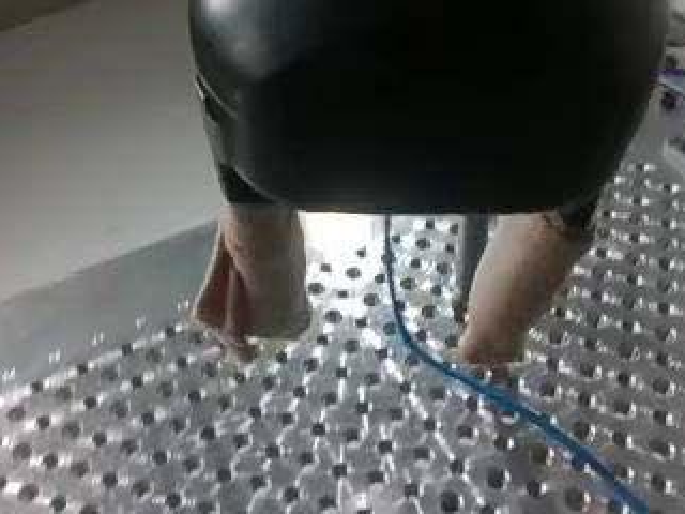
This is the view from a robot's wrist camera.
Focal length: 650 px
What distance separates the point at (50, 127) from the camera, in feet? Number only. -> 5.6
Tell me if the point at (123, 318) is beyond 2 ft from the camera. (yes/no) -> no
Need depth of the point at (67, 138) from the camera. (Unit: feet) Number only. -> 5.5
